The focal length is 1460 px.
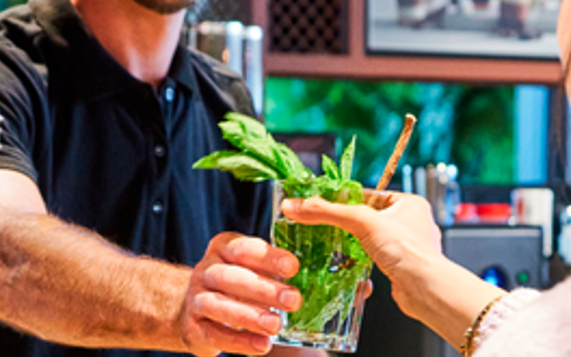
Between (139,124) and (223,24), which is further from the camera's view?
(223,24)

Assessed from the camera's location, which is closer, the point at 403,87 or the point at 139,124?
the point at 139,124

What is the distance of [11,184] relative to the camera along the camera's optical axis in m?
1.80

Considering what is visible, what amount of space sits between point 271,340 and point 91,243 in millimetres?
304

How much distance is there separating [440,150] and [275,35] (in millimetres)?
5298

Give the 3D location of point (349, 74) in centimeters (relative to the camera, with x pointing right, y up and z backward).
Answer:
(17, 28, -385)

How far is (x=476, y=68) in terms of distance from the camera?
4.04m

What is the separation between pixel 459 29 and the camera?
13.2 feet

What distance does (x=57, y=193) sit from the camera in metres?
2.09

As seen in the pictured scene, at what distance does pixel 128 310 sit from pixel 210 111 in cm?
80

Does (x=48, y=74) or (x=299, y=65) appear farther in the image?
(x=299, y=65)

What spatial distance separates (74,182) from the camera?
210 centimetres

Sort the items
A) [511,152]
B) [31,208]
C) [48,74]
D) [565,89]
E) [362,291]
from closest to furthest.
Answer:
[565,89]
[362,291]
[31,208]
[48,74]
[511,152]

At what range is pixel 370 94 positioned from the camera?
367 inches

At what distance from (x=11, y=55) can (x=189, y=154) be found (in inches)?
12.8

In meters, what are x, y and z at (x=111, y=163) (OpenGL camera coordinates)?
(-0.26, 0.02, -2.13)

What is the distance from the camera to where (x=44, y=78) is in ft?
6.81

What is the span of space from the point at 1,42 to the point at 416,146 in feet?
22.9

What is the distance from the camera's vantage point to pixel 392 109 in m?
9.33

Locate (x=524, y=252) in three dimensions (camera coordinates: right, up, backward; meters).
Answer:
(0.61, -0.19, -3.77)

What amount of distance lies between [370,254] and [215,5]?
2.36m

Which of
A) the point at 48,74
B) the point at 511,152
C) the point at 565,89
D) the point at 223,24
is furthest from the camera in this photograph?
the point at 511,152

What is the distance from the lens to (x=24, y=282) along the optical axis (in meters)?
1.69
